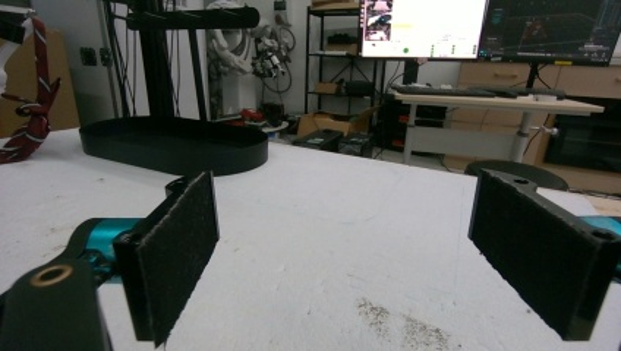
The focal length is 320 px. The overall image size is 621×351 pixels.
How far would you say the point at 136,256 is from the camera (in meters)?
0.06

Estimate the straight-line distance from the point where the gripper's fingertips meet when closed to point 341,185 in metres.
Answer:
0.26

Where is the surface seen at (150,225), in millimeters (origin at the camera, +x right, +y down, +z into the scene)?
(-33, 10, 67)

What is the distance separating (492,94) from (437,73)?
156.8 centimetres

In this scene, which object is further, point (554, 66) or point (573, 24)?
point (554, 66)

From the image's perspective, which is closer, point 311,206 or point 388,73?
point 311,206

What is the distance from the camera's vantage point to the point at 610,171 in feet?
7.26

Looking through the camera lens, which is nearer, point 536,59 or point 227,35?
point 536,59

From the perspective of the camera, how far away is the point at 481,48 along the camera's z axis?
1566mm

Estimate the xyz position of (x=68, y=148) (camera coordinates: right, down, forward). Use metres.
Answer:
(-0.358, -0.042, 0.467)

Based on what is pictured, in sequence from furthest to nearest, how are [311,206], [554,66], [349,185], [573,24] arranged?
1. [554,66]
2. [573,24]
3. [349,185]
4. [311,206]

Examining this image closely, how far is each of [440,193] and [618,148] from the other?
105.51 inches

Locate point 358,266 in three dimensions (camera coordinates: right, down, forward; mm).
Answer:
(35, 64, 226)

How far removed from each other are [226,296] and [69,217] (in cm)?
18.5

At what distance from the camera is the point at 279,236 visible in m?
0.26

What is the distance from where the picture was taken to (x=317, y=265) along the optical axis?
22.6 cm

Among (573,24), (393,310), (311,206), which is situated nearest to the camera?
(393,310)

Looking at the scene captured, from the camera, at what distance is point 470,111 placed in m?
2.38

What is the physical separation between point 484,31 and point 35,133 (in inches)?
70.45

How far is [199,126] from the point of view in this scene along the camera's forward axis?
53.5 centimetres

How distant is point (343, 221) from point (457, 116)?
2455 millimetres

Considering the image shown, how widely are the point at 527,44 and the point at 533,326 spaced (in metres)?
1.76

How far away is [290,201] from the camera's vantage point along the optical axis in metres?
0.32

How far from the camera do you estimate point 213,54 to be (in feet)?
9.59

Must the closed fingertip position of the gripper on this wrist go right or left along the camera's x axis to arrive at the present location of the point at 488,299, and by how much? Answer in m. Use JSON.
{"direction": "right", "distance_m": 0.104}

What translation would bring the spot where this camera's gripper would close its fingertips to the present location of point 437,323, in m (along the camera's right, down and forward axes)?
(0.064, 0.076, 0.067)

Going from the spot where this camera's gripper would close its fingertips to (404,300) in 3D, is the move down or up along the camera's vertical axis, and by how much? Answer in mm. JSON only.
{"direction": "down", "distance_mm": 69}
